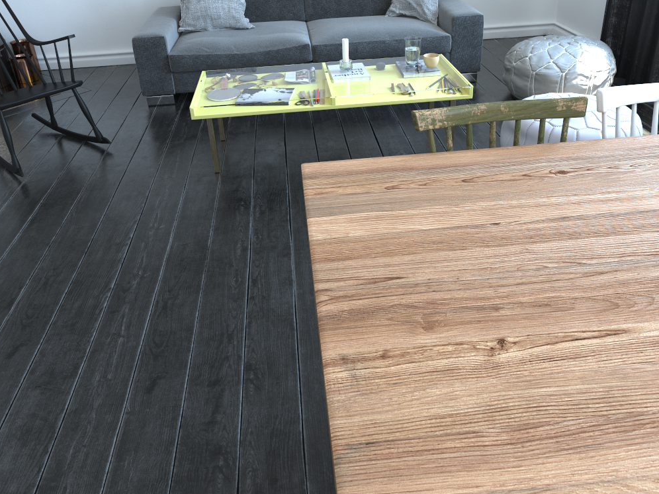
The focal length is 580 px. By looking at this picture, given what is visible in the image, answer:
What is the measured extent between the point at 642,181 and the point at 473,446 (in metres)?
0.86

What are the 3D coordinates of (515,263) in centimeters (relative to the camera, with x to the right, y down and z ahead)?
(35, 3, 109)

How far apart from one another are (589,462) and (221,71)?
12.6 metres

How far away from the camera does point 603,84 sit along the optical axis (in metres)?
3.46

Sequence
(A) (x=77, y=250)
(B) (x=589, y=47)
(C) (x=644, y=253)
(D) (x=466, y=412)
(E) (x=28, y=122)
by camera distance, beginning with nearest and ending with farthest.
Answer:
(D) (x=466, y=412) < (C) (x=644, y=253) < (A) (x=77, y=250) < (B) (x=589, y=47) < (E) (x=28, y=122)

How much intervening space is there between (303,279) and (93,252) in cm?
93

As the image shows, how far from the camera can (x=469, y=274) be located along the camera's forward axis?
1068 mm

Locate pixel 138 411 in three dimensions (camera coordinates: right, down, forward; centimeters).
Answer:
(-56, 48, 177)

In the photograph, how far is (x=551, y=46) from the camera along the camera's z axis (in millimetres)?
3485

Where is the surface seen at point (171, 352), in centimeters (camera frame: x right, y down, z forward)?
(-52, 34, 197)

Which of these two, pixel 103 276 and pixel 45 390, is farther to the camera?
pixel 103 276

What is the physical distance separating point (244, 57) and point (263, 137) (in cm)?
73

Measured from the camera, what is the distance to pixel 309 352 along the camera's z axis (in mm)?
1938

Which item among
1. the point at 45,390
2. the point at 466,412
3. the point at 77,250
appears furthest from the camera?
the point at 77,250

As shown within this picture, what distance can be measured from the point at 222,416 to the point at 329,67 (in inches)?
440

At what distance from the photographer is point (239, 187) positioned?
2897 millimetres

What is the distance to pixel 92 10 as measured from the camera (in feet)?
15.1

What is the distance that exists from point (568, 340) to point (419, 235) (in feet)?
1.18

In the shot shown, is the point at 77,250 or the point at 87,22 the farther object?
the point at 87,22

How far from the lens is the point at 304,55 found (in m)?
3.80

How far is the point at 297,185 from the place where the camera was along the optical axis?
2.89 meters

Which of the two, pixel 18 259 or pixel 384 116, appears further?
pixel 384 116

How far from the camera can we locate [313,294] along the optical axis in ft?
7.15
